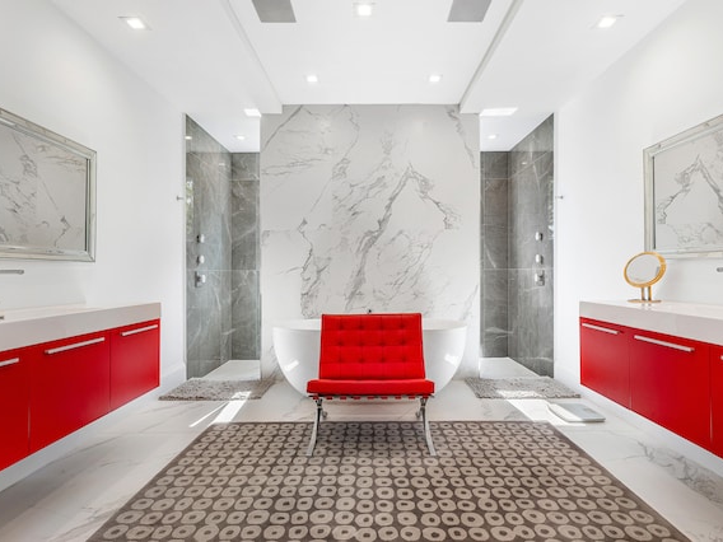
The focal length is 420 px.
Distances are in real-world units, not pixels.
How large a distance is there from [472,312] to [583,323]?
1.59m

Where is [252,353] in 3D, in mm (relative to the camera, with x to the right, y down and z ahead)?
(-1393, 1056, 5419)

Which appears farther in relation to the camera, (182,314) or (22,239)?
(182,314)

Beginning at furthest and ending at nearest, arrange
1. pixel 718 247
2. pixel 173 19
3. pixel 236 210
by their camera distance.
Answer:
1. pixel 236 210
2. pixel 173 19
3. pixel 718 247

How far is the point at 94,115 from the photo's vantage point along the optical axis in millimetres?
3007

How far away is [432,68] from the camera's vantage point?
11.6ft

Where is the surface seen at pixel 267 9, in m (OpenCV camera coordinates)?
(-0.61, -1.72, 2.77)

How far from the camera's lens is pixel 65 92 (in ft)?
8.98

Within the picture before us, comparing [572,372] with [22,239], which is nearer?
[22,239]

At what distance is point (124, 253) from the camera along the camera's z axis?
10.9 feet

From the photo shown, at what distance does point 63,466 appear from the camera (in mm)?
2414

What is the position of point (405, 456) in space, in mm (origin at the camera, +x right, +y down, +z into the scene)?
(261, 1096, 2472)

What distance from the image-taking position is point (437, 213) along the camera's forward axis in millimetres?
4314

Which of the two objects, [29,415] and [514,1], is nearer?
[29,415]

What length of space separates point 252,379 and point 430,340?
6.55 feet

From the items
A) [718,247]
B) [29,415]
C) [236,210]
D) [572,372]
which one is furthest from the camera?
[236,210]

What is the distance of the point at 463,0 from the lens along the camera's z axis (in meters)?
2.65

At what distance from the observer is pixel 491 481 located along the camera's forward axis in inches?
84.4

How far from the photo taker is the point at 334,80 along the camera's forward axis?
12.4ft

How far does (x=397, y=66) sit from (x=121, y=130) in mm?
2264

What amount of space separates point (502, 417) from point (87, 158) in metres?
3.47

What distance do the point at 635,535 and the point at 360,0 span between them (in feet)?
10.4

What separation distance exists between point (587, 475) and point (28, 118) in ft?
12.1
